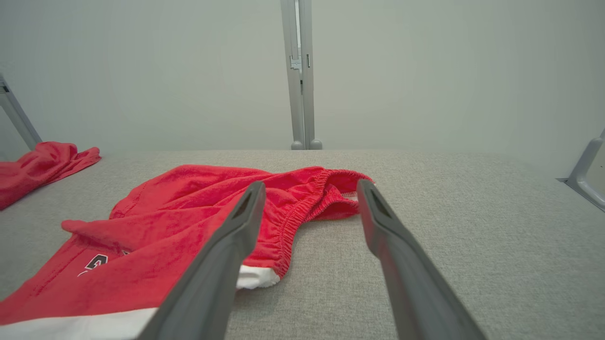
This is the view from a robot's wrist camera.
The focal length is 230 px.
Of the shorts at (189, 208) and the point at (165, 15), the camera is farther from the point at (165, 15).
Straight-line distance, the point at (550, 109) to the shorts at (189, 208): 86.9 cm.
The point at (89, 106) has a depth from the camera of 74.3 cm.
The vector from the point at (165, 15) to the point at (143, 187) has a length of 56.3 cm.
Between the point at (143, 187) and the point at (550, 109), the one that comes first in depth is the point at (143, 187).
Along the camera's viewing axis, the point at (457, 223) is 25.7 cm out.
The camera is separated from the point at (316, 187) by 25.8 cm.
